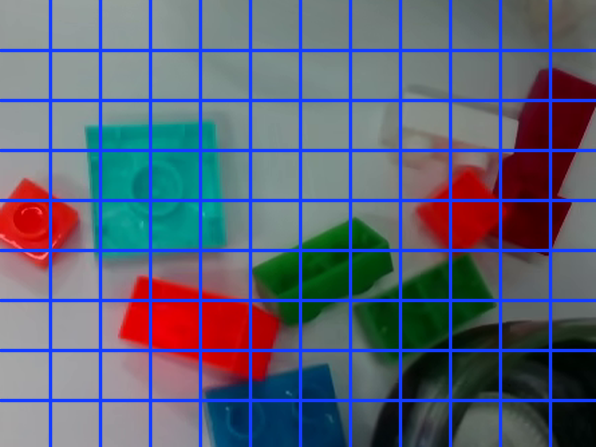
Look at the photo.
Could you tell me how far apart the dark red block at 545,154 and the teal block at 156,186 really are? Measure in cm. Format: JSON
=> {"answer_cm": 10.3}
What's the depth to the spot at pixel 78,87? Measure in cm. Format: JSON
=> {"answer_cm": 20.0}
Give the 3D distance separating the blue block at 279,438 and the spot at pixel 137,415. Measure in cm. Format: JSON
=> {"answer_cm": 3.4}
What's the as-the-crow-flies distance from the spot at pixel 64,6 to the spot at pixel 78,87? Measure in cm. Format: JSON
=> {"answer_cm": 2.2}
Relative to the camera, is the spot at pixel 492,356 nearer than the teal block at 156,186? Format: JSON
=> {"answer": true}
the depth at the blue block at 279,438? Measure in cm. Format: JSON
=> {"answer_cm": 19.1}
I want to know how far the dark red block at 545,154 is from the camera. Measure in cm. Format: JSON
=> {"answer_cm": 21.8}
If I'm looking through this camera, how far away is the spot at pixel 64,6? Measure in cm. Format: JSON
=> {"answer_cm": 20.3}
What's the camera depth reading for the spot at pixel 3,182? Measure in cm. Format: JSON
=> {"answer_cm": 19.2}
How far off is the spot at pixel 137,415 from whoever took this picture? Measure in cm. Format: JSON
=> {"answer_cm": 19.1}
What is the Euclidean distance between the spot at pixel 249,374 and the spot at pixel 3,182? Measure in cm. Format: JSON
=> {"answer_cm": 7.4}
